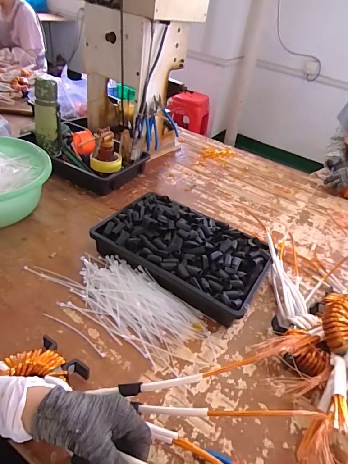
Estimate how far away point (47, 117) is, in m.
0.89
